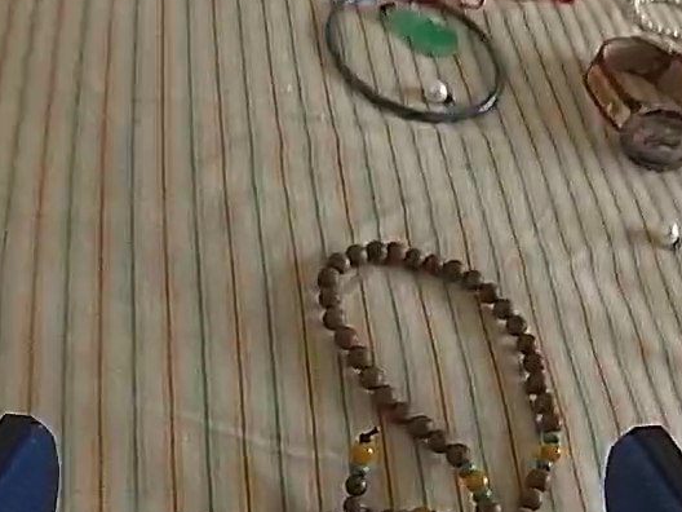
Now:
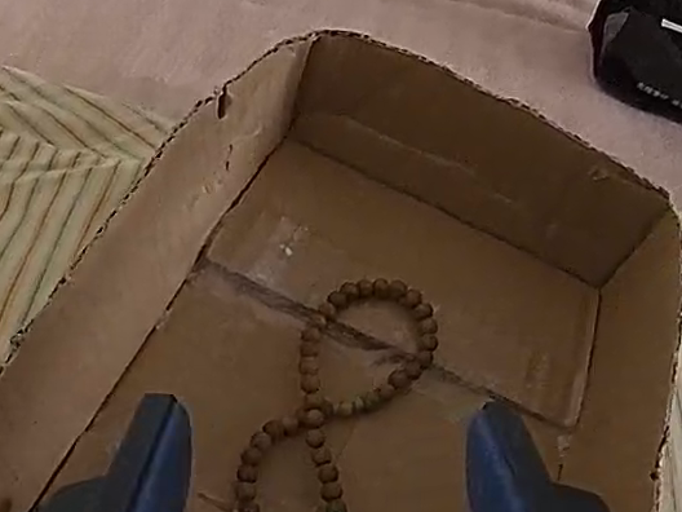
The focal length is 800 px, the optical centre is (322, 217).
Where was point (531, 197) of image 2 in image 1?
out of view
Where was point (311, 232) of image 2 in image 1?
out of view
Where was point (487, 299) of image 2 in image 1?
out of view
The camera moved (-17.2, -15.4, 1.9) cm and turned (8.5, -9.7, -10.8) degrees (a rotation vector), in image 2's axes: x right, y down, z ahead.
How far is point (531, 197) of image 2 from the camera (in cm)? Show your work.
In image 1: out of view, so can't triangulate
Estimated depth ≈ 32.1 cm
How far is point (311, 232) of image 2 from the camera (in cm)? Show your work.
In image 1: out of view, so can't triangulate
Estimated depth ≈ 31.3 cm
